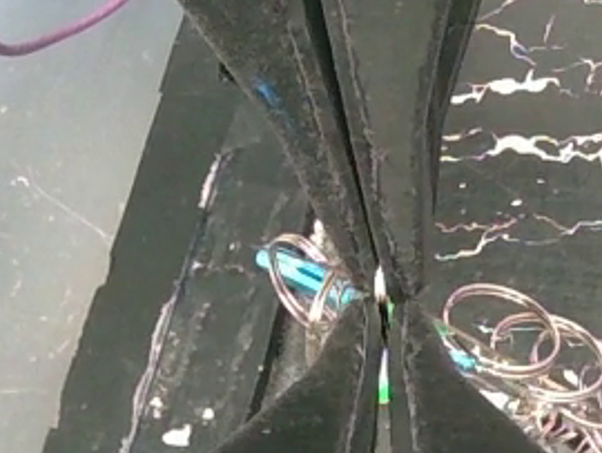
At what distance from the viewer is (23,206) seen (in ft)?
1.873

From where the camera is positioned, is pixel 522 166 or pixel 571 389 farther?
pixel 522 166

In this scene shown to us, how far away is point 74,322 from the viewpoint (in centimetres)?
51.6

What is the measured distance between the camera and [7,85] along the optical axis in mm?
623

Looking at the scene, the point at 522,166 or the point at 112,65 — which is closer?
the point at 522,166

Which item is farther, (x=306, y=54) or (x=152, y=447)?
(x=152, y=447)

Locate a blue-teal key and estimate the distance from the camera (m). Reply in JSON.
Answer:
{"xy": [293, 262], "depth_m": 0.467}

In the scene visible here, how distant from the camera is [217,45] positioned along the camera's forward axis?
0.111m

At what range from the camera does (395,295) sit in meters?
0.144

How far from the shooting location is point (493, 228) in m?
0.414

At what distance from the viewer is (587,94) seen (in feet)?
1.358

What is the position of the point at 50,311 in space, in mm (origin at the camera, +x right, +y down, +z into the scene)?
(-144, 49, 528)

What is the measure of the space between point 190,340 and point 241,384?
0.135 ft

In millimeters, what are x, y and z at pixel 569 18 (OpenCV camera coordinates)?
(138, -106, 433)

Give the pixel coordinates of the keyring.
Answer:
(556, 364)

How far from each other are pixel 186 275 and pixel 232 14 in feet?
1.287

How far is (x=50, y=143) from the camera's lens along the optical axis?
580 millimetres

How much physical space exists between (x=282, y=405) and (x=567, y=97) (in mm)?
357

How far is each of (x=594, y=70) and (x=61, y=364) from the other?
13.05 inches
